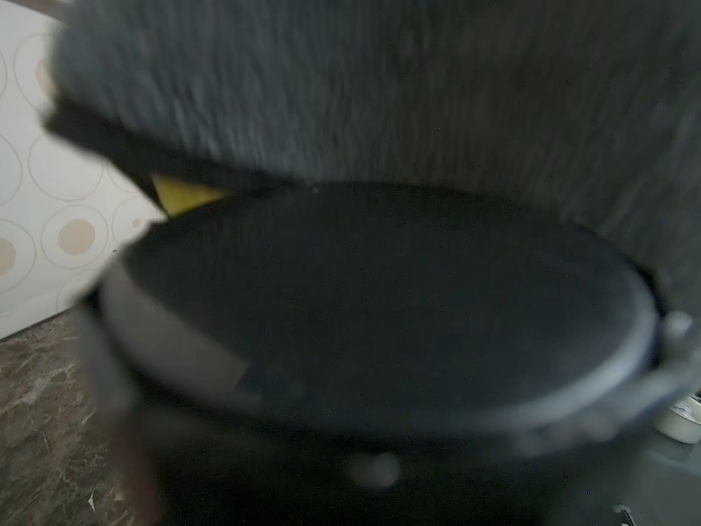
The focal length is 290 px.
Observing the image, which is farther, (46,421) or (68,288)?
(68,288)

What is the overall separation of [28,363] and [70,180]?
26.1 cm

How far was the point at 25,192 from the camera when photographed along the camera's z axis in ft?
1.41

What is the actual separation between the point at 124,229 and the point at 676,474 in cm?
104.4

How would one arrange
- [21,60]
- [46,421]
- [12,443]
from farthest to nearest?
[21,60], [46,421], [12,443]

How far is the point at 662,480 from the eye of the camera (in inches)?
16.95

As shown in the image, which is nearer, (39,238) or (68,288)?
(39,238)

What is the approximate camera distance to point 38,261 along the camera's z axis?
18.44 inches

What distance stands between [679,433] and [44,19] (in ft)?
3.81

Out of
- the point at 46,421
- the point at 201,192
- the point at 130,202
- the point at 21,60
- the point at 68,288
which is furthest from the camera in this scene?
the point at 130,202

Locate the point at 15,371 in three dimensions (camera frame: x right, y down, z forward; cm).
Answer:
(-42.0, 12.7, 38.2)

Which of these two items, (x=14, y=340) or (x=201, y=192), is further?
(x=14, y=340)

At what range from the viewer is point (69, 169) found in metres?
0.48

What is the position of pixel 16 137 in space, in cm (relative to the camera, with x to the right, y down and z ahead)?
(-44.7, -15.8, 40.7)

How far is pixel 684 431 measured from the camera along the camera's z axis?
50.2cm

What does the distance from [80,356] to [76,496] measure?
0.656ft

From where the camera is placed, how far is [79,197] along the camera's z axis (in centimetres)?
49.9

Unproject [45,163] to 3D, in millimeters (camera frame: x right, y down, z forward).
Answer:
(-447, -137, 446)

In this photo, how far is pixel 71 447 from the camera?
318mm

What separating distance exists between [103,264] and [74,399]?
288mm

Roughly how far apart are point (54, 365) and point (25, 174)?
0.25m

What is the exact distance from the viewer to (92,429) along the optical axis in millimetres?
338

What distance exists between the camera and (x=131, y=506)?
0.929 ft
